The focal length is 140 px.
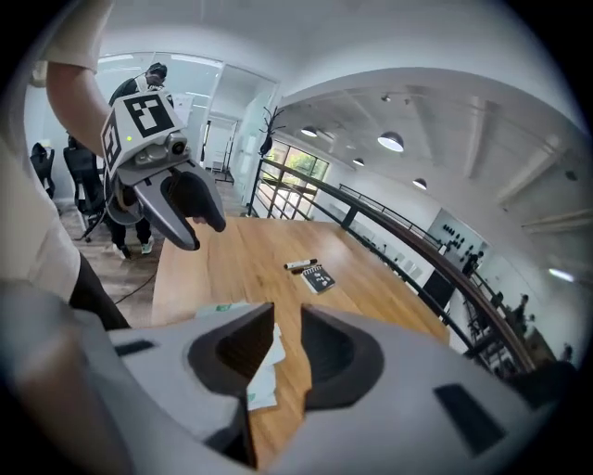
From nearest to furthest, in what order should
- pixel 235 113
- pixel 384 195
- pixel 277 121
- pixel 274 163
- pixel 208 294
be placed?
pixel 208 294, pixel 274 163, pixel 235 113, pixel 277 121, pixel 384 195

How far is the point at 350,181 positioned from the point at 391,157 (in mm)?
2234

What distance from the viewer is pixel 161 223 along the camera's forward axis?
118 millimetres

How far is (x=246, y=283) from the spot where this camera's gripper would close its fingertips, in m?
0.29

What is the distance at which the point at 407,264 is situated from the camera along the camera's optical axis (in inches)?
175.09

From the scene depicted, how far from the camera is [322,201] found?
686.1 cm

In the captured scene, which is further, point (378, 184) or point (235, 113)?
point (378, 184)

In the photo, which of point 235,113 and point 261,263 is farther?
point 235,113

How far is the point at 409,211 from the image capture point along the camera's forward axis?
4365 millimetres

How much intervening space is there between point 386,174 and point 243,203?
5548mm

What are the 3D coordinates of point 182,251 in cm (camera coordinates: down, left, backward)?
(4.9, 32.4, -36.2)

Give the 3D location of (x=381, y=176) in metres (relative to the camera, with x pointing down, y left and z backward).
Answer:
(-2.519, -3.907, -5.106)

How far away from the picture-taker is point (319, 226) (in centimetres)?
87.1

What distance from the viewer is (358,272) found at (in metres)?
0.57

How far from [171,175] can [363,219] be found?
661.8cm

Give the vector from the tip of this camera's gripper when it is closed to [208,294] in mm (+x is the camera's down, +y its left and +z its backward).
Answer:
(87, 185, -187)

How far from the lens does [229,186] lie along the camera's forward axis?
349.3 centimetres

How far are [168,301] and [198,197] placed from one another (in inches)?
9.77

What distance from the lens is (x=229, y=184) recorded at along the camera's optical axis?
360.9 cm

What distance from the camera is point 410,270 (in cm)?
431.4

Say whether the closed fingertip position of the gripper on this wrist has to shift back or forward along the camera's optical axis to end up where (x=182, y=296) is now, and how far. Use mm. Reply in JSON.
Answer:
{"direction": "forward", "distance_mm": 154}

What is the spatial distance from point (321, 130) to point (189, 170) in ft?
17.24

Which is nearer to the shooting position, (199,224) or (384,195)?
(199,224)

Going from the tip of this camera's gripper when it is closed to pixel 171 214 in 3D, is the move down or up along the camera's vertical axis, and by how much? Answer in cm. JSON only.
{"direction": "up", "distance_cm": 7.6}

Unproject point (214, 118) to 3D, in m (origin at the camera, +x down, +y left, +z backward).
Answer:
(-3.669, 2.343, -3.297)

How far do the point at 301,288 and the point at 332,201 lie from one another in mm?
6682

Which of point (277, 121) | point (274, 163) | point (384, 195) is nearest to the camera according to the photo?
point (274, 163)
